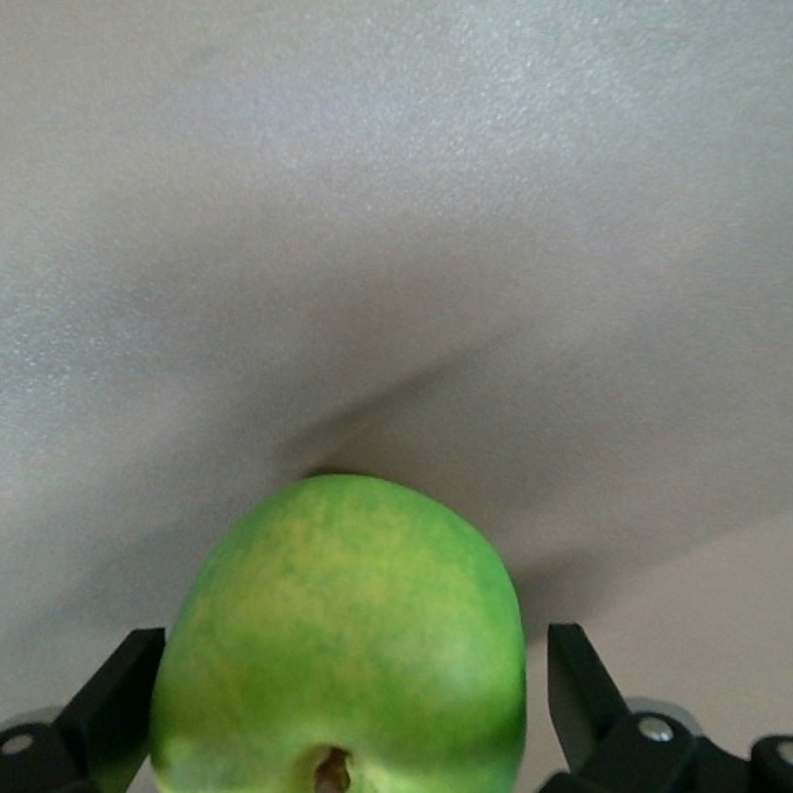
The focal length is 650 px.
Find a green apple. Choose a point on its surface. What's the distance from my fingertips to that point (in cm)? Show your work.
Where the fingertips would meet: at (358, 638), depth ≈ 16.4 cm
Green apple: at (343, 660), depth ≈ 10.9 cm
Ahead = object depth - fingertip depth = 10.9 - 16.4 = -5.5 cm
Right of the fingertips ≈ 0.1 cm
Down from the fingertips ≈ -1.6 cm
Distance = sqrt(ahead^2 + right^2 + down^2) = sqrt((-5.5)^2 + 0.1^2 + (-1.6)^2) = 5.7 cm
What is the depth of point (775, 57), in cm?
13.6
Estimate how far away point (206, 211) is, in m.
0.147
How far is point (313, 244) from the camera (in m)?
0.150
